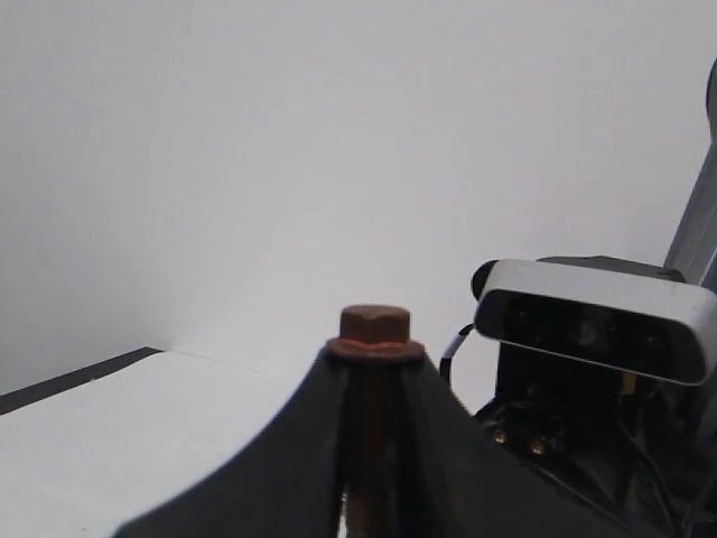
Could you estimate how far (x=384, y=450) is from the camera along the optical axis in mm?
109

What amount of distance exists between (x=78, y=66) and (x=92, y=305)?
377 millimetres

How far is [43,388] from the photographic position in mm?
688

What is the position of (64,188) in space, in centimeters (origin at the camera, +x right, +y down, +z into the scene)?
(-47.3, -9.0, 89.6)

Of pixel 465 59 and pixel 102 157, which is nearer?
pixel 465 59

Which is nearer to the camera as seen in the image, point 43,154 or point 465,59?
point 465,59

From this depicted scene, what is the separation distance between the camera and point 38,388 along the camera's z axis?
2.253ft

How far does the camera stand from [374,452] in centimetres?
10.9

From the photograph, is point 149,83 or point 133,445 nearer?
point 133,445

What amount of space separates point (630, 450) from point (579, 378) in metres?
0.027

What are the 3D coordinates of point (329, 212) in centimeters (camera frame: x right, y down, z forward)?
(-4.0, -4.4, 73.9)

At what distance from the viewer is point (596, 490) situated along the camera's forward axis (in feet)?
0.509

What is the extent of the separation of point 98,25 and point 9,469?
2.005 ft

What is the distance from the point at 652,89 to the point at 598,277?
1.658 feet

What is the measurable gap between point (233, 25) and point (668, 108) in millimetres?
531

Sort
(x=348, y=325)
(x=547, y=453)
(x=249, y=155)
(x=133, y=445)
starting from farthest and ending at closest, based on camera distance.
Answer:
(x=249, y=155) → (x=133, y=445) → (x=547, y=453) → (x=348, y=325)

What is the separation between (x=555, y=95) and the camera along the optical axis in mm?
615

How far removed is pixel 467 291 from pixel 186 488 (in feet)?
1.256

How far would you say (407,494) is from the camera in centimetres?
9.3

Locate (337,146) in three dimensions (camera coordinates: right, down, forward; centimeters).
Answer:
(-2.8, -12.8, 71.6)

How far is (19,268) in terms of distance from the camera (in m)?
0.964

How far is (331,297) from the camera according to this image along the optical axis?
30.08 inches

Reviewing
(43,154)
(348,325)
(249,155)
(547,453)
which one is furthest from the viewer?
(43,154)
